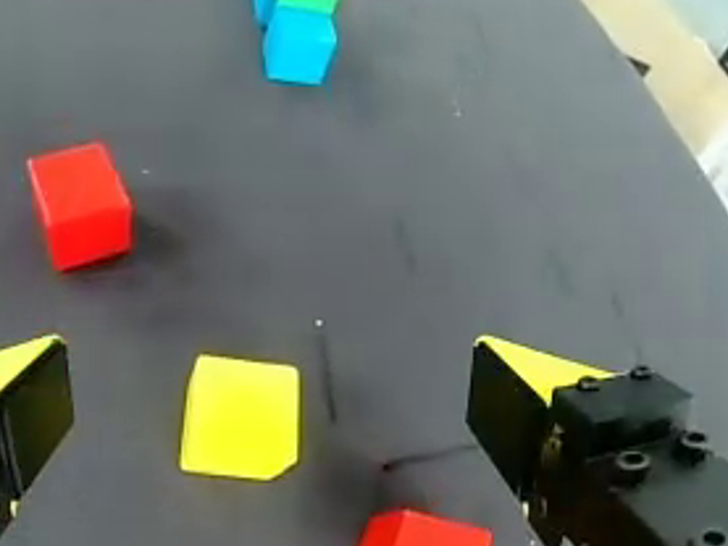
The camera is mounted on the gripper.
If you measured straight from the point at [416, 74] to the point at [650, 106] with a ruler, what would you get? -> About 9.2 inches
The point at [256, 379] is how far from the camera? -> About 6.1 inches
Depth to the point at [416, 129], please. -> About 11.2 inches
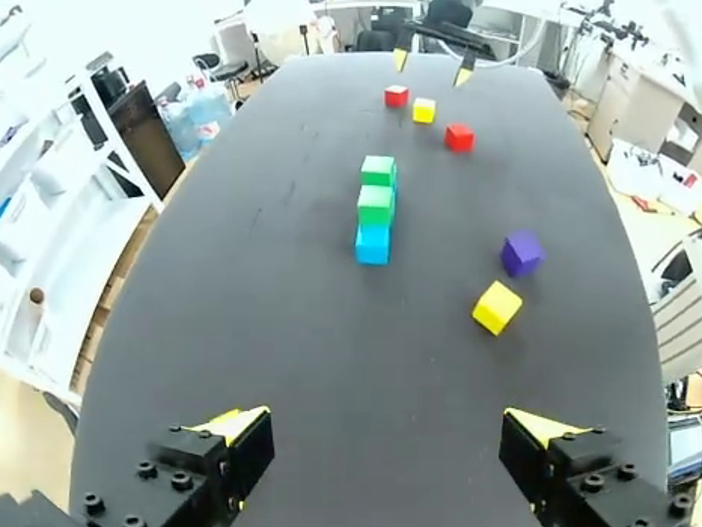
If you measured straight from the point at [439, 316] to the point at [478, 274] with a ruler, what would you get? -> About 2.6 inches
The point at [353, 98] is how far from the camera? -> About 21.8 inches
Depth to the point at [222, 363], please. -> About 11.3 inches
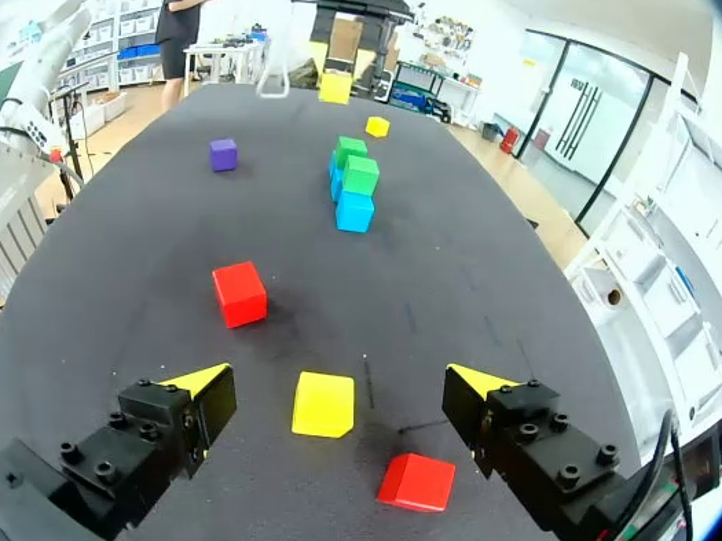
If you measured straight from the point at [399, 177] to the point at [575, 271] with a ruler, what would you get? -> About 52.9 inches
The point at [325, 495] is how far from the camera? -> About 5.0 inches
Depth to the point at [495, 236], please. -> About 14.6 inches
